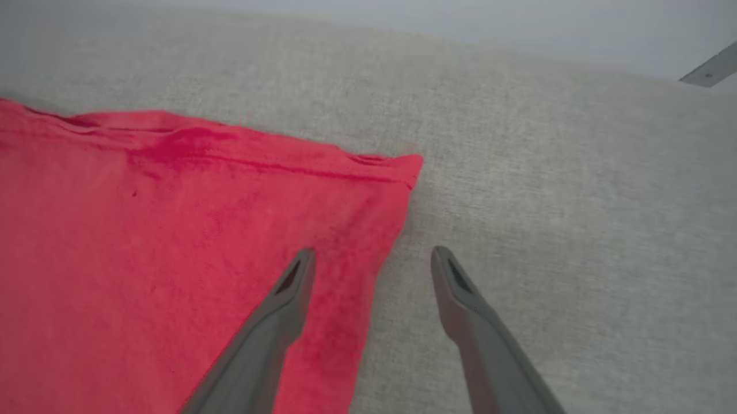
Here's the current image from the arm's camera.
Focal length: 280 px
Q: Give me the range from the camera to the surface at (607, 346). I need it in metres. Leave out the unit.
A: 0.144
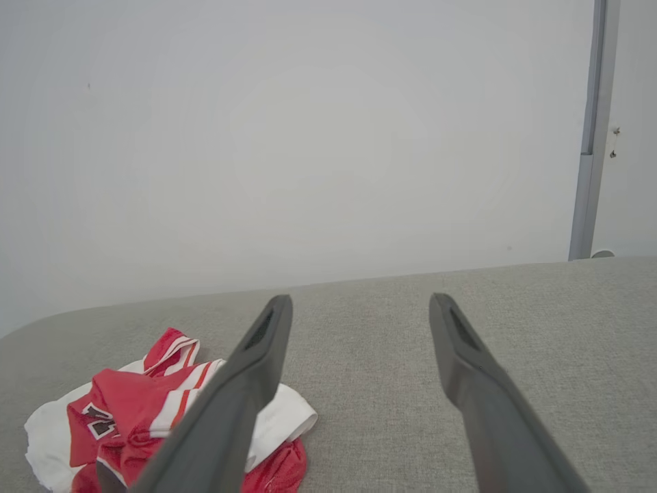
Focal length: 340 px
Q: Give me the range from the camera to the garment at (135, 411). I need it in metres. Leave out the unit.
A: 0.211
